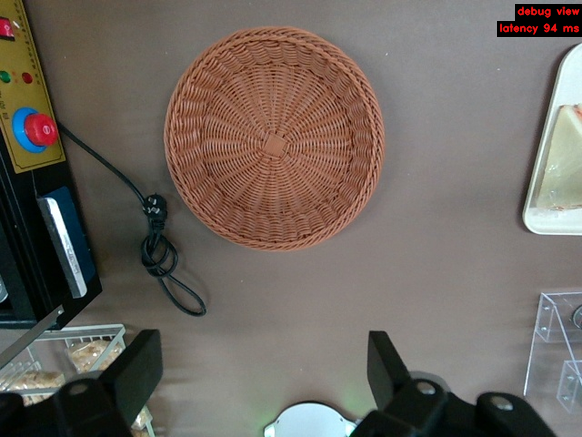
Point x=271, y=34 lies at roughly 42.1 cm from the camera.
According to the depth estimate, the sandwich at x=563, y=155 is 47.9 cm from the camera.
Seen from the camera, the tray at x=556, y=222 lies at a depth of 53.2 cm.
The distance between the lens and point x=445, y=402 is 10.0 cm.
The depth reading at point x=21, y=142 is 44.1 cm.
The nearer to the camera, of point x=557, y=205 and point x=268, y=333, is point x=557, y=205.
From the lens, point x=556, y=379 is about 63.7 cm away.
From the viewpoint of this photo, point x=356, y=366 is 65.5 cm away.
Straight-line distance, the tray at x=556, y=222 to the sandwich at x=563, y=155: 11.1 cm.
